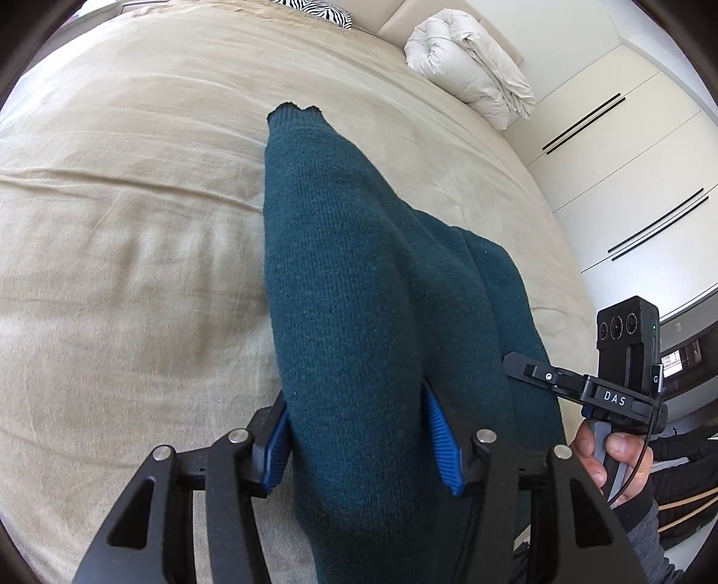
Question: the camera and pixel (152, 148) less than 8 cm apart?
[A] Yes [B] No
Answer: B

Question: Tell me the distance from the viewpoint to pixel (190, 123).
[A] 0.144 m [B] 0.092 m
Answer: A

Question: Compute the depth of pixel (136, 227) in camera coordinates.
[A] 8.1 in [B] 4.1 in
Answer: B

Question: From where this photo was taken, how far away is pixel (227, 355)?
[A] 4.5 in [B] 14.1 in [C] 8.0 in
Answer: A

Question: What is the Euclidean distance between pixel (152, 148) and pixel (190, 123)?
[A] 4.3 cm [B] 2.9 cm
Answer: A

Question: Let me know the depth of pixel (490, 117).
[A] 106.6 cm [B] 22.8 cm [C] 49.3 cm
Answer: A

